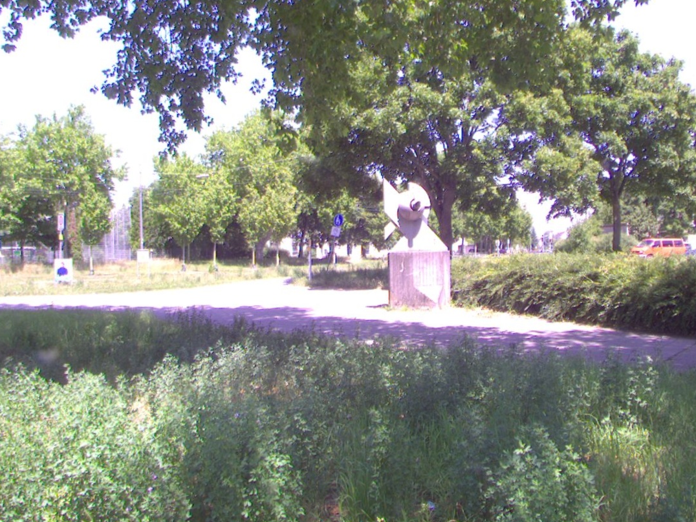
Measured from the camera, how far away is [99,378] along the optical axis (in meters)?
7.49

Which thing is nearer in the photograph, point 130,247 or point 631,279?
point 631,279

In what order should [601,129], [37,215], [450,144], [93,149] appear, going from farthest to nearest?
[37,215]
[93,149]
[601,129]
[450,144]

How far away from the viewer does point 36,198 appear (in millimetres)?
61716

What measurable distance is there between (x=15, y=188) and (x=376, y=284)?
3740 cm

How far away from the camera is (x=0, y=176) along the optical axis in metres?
50.9

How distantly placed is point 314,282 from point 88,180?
34723 millimetres

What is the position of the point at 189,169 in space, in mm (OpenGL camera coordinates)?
(-15452, 8561, -62666)

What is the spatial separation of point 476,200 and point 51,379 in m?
26.0

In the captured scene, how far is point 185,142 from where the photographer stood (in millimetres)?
13784

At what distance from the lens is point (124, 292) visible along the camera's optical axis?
25.3 metres

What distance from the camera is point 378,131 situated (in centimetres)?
2144

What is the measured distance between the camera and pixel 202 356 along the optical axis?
6.95 meters

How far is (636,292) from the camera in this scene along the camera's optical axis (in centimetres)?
1119

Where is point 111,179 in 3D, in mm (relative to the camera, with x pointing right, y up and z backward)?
(-20392, 6774, -55537)

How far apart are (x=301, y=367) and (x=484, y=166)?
51.5ft

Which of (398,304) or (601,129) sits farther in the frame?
(601,129)

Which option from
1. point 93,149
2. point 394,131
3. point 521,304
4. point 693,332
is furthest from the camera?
point 93,149

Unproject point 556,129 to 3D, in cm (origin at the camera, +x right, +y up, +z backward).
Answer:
(731, 445, -2202)

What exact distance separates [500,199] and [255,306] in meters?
15.9

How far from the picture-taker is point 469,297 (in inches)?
631

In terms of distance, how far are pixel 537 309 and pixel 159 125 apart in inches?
353

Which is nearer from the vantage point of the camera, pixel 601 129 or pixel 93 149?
pixel 601 129
